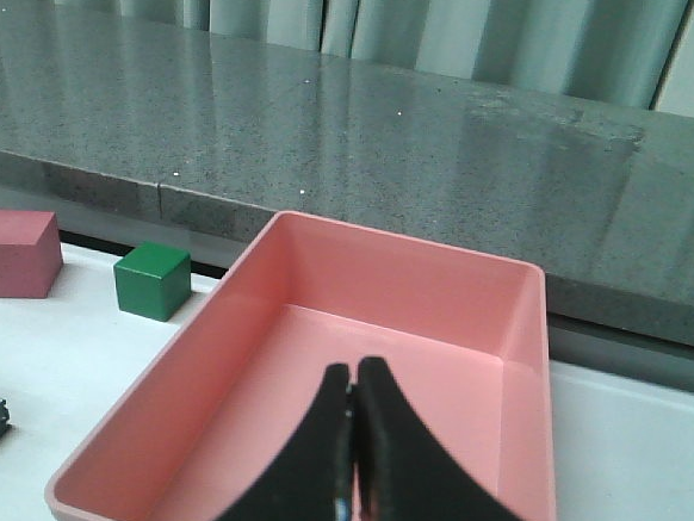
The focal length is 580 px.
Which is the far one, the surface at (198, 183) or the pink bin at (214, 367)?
The surface at (198, 183).
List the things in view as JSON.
["pink bin", "green block", "dark red block", "small black object", "dark grey slab", "white surface", "gripper fingers"]
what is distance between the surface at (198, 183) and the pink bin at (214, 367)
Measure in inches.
Roughly 8.3 in.
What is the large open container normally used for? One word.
Storage
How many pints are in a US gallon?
There are 8 pints in a US gallon.
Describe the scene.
An empty pink bin sits on a white surface, with a green block and a dark red block to its left. Behind it is a raised, dark grey stone-like slab with a pale, ridged backdrop beyond. The dark, blurry fingers of a gripper reach in from the bottom of the view.
